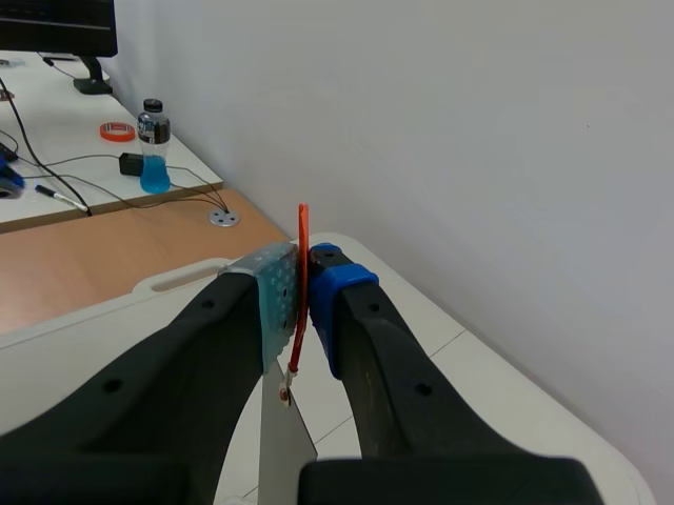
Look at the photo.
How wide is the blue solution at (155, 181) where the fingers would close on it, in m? Close to 0.061 m.
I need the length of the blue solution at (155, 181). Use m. Maybe 0.090 m.
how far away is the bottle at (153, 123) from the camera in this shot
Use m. Roughly 0.914 m.
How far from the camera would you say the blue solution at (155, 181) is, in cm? Roughly 100.9 cm.
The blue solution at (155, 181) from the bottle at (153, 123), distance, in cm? ~15.3 cm
